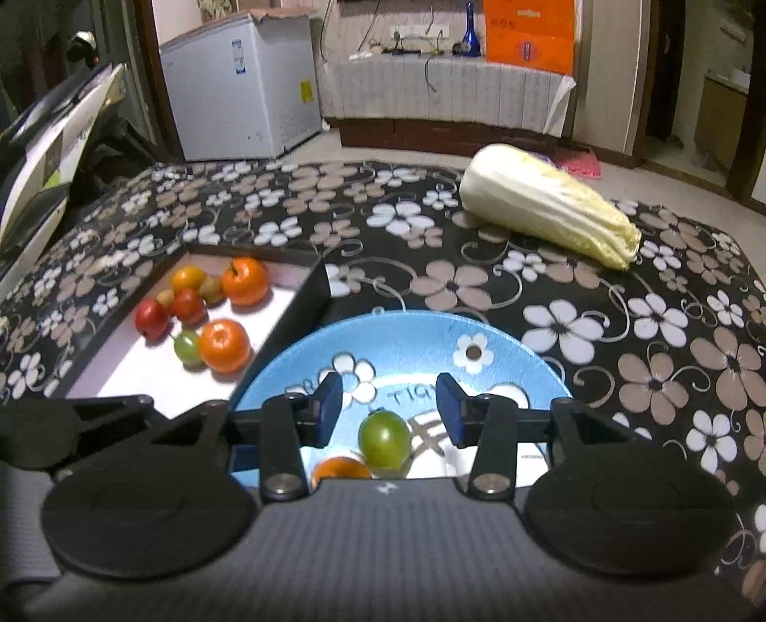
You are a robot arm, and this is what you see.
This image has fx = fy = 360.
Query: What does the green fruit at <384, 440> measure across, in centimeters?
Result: I'd say 2.9 cm.
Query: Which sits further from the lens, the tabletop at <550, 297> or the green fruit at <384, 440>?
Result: It's the tabletop.
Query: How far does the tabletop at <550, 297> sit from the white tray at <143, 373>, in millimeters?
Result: Around 370 mm.
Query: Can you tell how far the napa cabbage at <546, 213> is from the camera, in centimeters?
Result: Its depth is about 32.5 cm.
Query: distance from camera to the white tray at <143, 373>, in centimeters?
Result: Around 25.3 cm.
